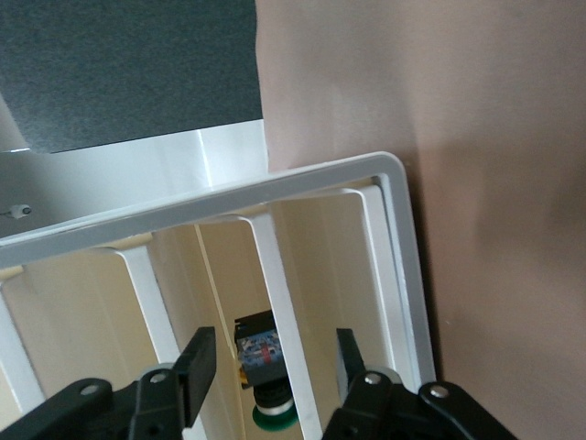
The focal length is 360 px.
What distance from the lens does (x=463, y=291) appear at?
0.624 ft

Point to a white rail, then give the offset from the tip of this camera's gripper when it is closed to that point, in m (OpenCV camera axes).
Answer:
(276, 293), offset (-0.001, -0.023, 0.038)

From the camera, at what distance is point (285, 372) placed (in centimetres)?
24.6

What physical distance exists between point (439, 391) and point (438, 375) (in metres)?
0.151

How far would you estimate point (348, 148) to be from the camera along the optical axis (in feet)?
0.971

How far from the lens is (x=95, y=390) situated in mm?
108

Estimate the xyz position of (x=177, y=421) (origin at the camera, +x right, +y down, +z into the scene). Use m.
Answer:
(-0.030, 0.050, 0.089)

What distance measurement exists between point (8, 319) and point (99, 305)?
0.074 metres

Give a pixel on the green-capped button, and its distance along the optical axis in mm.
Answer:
[266,371], 246 mm

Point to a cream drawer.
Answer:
(221, 266)

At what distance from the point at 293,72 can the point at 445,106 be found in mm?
263

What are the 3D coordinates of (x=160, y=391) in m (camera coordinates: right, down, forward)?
(-0.042, 0.052, 0.109)

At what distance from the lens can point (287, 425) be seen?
0.251 metres

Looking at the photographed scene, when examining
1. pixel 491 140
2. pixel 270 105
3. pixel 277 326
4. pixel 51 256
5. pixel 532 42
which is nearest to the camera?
pixel 532 42

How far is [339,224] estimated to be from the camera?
246 millimetres

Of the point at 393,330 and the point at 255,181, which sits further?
the point at 393,330

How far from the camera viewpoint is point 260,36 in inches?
20.07

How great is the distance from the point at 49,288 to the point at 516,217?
237 mm

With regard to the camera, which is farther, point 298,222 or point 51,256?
point 298,222

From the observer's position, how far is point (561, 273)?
0.131 meters
